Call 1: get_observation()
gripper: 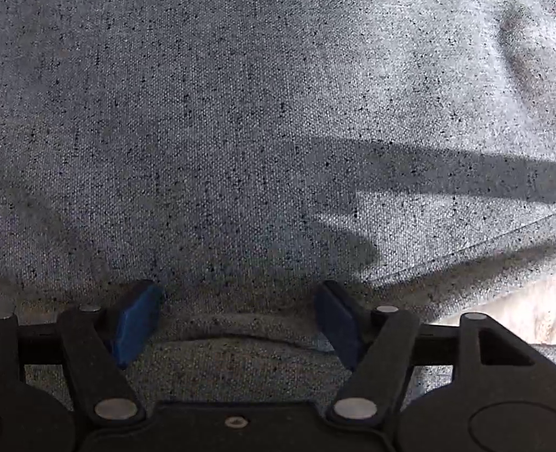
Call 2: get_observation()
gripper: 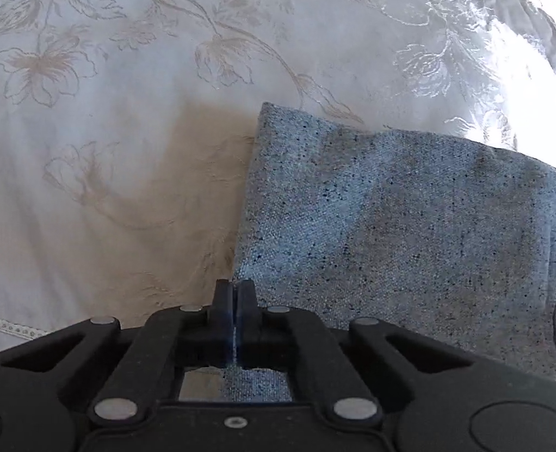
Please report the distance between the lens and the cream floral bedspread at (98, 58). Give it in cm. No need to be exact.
23 cm

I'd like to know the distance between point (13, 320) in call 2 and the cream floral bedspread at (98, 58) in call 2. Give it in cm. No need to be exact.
18 cm

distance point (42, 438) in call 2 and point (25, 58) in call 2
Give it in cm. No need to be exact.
27 cm

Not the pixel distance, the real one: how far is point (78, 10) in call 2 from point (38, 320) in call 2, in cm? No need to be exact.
23 cm

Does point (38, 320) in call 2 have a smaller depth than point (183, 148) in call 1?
no

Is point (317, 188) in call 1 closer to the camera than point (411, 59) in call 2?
yes

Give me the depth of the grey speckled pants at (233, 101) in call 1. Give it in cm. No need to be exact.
15 cm

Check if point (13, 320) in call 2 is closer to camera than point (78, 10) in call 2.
yes

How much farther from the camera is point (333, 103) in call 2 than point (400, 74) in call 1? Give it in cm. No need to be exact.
10 cm

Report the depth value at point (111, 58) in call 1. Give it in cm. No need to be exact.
14 cm

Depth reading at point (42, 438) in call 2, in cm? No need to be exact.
5 cm

